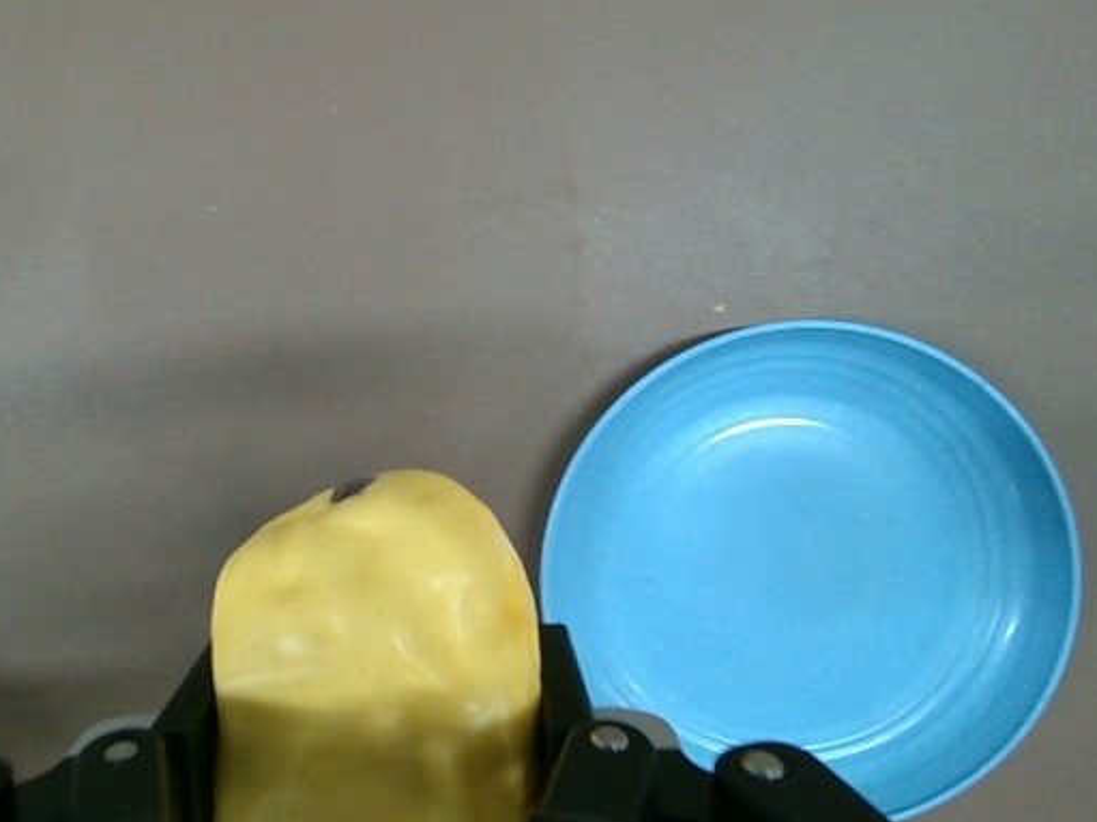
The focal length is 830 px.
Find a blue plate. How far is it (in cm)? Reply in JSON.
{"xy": [814, 546], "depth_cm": 32.6}
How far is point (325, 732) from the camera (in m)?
0.12
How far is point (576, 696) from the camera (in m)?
0.13
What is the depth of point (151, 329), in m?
0.35
